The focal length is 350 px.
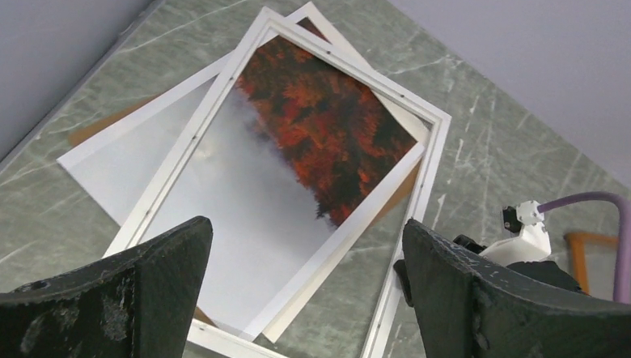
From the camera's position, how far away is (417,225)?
0.131 metres

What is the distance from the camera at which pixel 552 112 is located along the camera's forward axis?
0.672m

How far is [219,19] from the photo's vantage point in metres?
0.499

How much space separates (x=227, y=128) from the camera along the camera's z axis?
460 millimetres

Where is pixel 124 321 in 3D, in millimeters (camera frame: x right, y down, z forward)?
(-46, 34, 83)

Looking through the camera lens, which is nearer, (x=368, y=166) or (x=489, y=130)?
(x=368, y=166)

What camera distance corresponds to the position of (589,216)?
67.6 cm

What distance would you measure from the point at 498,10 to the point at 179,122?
20.72 inches

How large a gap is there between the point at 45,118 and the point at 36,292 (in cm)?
42.4

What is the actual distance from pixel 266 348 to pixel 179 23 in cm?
43.6

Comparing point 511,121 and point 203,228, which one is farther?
point 511,121

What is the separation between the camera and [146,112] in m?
0.431

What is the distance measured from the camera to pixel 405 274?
467mm

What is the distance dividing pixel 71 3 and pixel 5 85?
4.12 inches

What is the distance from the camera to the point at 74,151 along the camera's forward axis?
15.38 inches

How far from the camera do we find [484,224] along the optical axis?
0.578 metres

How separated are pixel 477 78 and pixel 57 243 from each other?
2.297 feet

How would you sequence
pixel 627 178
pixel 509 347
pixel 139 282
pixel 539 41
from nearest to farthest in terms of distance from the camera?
pixel 509 347, pixel 139 282, pixel 539 41, pixel 627 178

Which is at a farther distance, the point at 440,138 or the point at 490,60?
the point at 490,60

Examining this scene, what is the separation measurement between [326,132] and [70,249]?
341 mm

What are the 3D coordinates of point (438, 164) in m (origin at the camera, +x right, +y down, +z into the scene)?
(0.205, -0.023, 0.575)

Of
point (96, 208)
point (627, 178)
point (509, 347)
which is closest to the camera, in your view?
point (509, 347)

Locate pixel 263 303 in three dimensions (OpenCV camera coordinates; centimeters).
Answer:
(-6.3, 15.0, 42.1)
